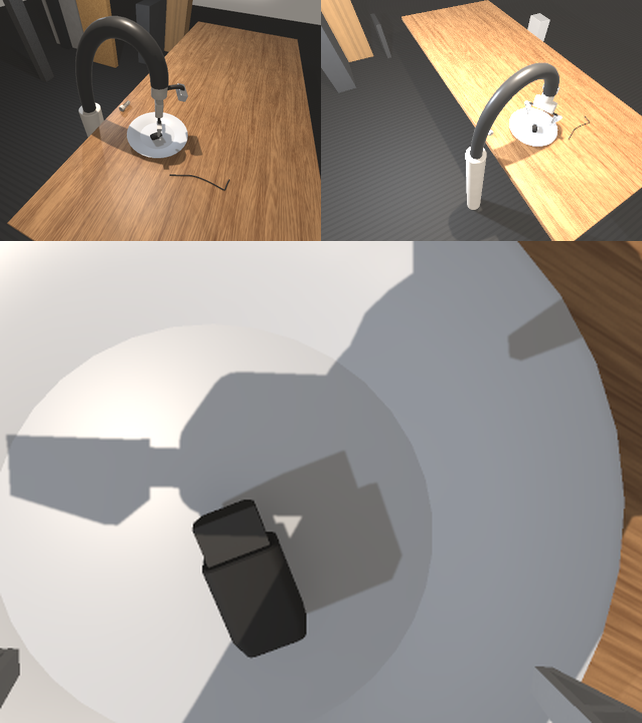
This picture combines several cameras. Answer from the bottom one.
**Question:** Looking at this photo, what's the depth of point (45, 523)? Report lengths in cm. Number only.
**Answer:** 19

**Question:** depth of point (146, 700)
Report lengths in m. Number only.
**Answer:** 0.21

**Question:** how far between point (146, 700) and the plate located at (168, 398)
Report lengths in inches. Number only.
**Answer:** 4

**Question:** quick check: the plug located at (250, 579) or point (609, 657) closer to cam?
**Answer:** plug located at (250, 579)

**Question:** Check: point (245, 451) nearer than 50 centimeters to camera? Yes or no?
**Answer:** Yes.

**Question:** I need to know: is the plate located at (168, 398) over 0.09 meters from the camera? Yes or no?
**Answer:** Yes.

